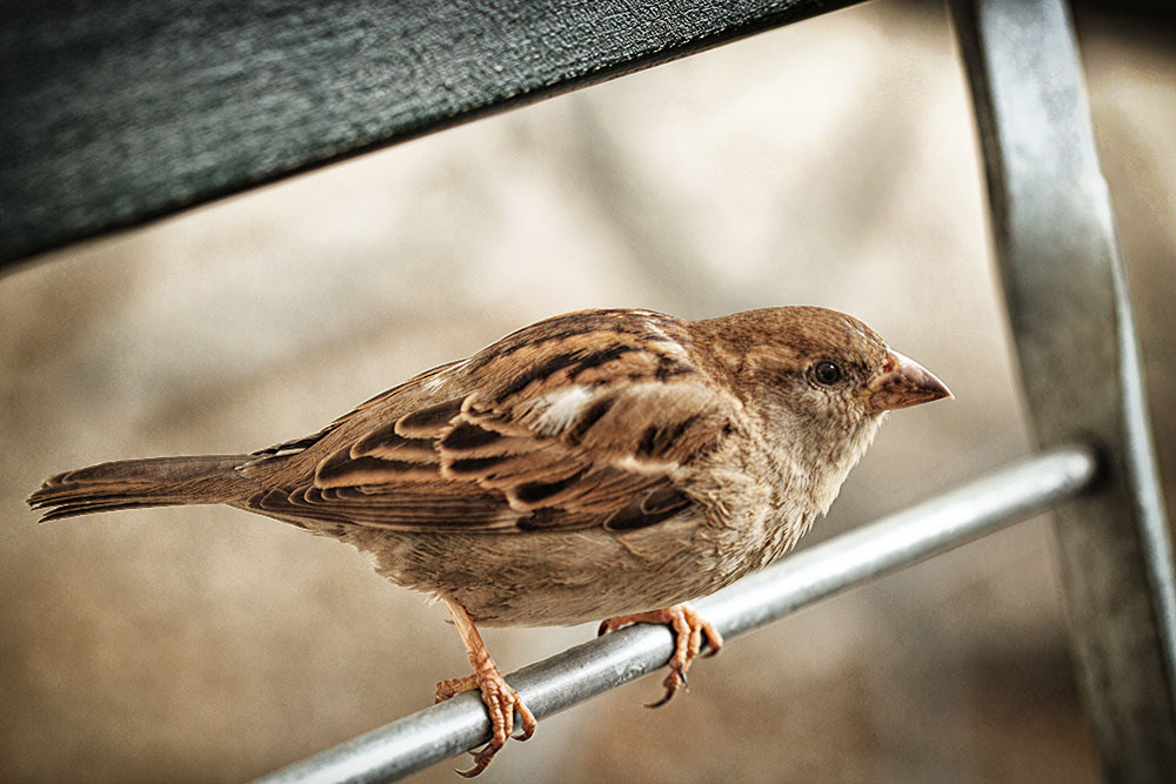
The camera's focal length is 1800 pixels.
Q1. Is the bird nearer to the point the photo was taken from than the spot at column 81, row 133? Yes or no?
A1. No.

Q2. Which is at less depth: the spot at column 387, row 125 or the spot at column 419, row 504?
A2. The spot at column 387, row 125, I think.

Q3. Work out how far the spot at column 29, row 146 is from the camera's viewpoint.
A3. The depth is 18.4 cm.

Q4. Give me the direct distance from the bird located at column 565, row 475 to the spot at column 419, row 504.
A4. 2.3 cm or so.

Q5. Q: distance between the spot at column 387, row 125 and the spot at column 81, row 133?
A5. About 3.4 cm.

